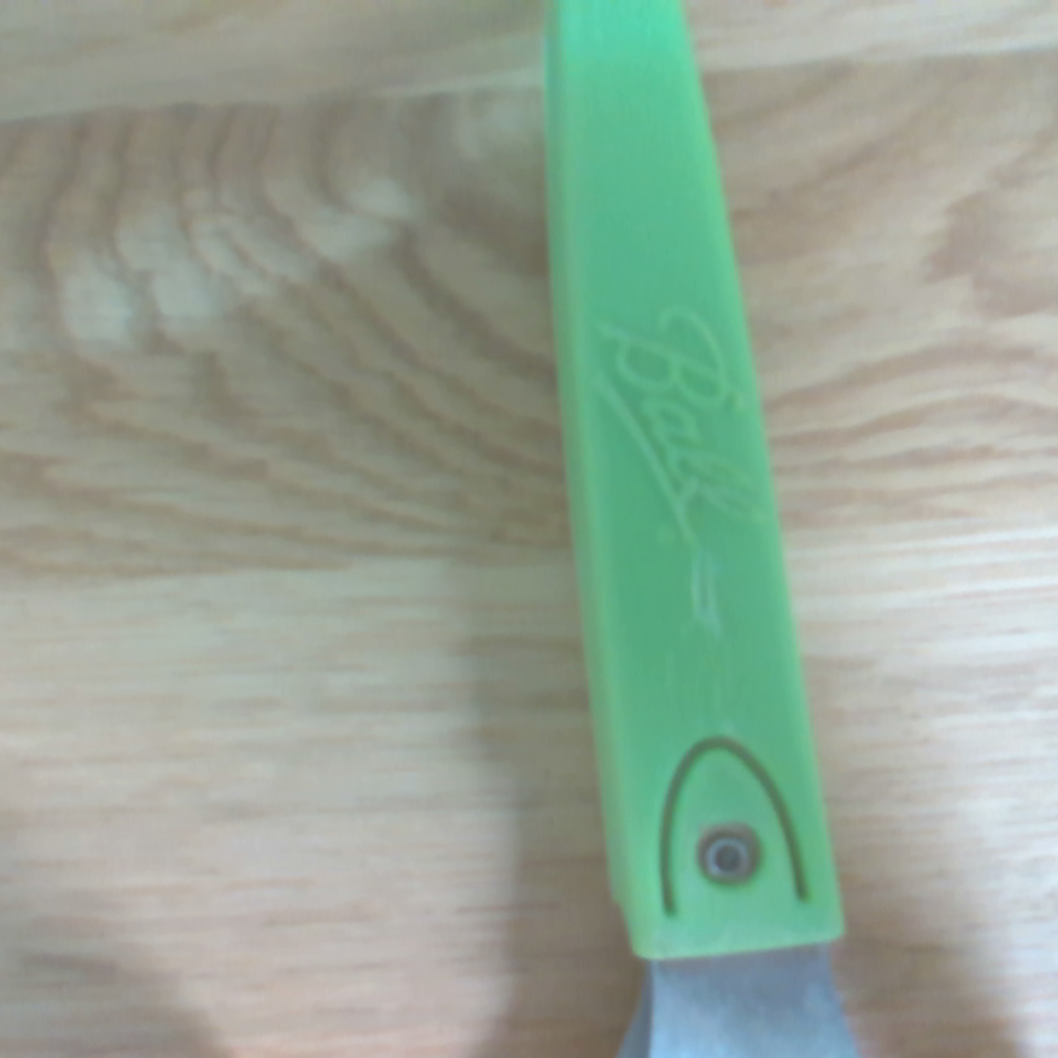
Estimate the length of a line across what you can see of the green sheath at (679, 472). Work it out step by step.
Physical size: about 1.8 cm
Edge pixels: (571, 490), (767, 459)
Apparent size = sqrt((767 - 571)^2 + (490 - 459)^2) = 198 px
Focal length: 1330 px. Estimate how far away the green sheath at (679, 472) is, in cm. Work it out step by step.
Distance = focal length * physical size / apparent size = 1330 * 1.8 / 198 = 12.1 cm
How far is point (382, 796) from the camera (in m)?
0.14
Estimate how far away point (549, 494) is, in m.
0.14
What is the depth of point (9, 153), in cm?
14.3
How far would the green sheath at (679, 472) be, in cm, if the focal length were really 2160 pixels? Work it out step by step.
Distance = focal length * physical size / apparent size = 2160 * 1.8 / 198 = 19.6 cm
